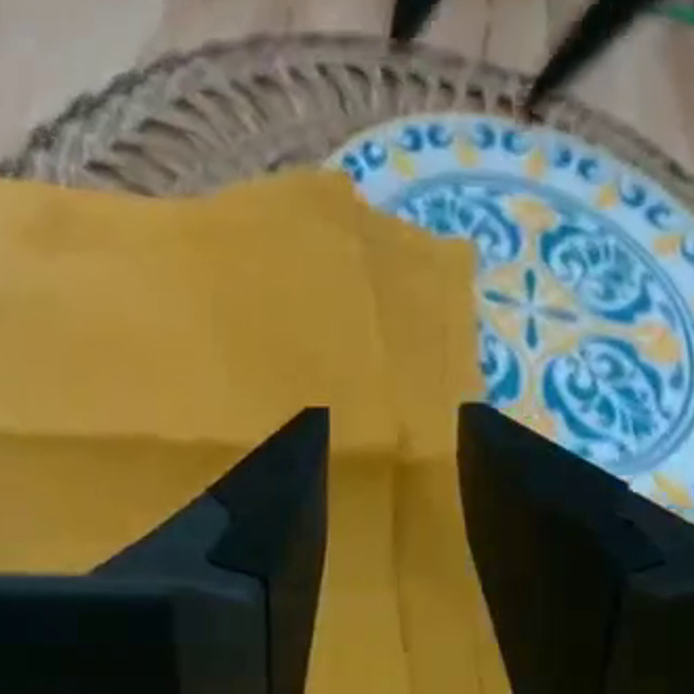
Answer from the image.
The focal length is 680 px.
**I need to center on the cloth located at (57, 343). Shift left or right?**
left

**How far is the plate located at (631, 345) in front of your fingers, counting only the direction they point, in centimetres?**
roughly 16.0 centimetres

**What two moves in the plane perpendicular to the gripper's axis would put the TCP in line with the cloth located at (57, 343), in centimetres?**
left 10.8 centimetres, then down 3.3 centimetres

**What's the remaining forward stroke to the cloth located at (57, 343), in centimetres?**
roughly 12.4 centimetres

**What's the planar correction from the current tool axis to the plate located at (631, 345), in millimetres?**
right 109 millimetres, then down 48 millimetres

